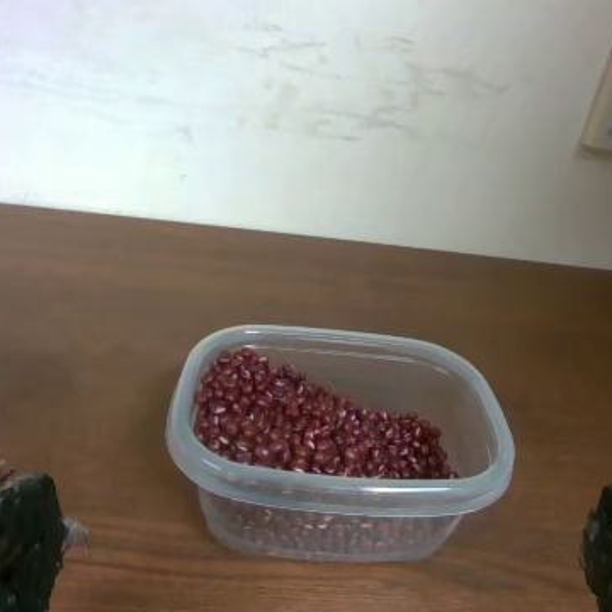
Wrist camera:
> Any idea how wide the bowl located at 293,515 is? Roughly is fine.
6 inches
> i need the depth for the bowl located at 293,515
Roughly is fine.
10 inches
